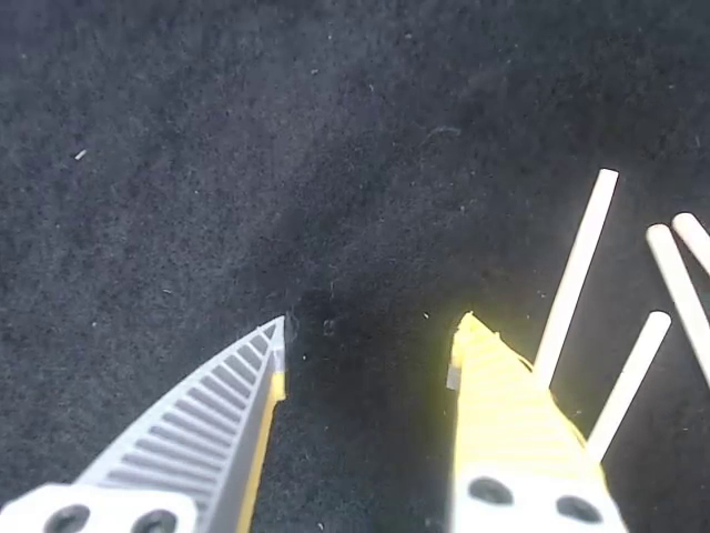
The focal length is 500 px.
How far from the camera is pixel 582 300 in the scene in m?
0.146

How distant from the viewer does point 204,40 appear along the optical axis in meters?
0.130

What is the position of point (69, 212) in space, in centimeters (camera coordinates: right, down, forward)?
(-7.2, -1.2, 13.3)

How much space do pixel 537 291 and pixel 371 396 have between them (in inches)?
2.22

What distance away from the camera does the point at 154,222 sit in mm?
135

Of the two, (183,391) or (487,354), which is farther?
(487,354)

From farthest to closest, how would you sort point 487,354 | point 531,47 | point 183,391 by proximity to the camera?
point 531,47 > point 487,354 > point 183,391

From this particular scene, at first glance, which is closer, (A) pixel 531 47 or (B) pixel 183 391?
(B) pixel 183 391

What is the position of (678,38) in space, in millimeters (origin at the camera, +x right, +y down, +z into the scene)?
(92, -61, 138)

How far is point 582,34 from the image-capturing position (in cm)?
13.6

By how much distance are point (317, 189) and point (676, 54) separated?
105 mm

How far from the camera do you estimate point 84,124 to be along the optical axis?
13.0cm

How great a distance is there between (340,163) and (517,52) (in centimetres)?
5.6

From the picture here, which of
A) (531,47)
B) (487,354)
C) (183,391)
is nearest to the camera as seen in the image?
(183,391)

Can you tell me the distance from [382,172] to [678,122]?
85mm

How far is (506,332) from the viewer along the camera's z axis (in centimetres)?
14.6

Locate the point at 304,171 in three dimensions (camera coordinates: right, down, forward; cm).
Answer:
(-1.0, -2.4, 13.5)

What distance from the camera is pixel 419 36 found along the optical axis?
0.133 metres

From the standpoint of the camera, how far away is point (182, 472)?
0.074m

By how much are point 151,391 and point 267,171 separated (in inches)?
2.72

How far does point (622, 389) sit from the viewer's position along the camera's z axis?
5.91 inches

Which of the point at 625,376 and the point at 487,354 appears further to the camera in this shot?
the point at 625,376

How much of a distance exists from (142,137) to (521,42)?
0.338 feet
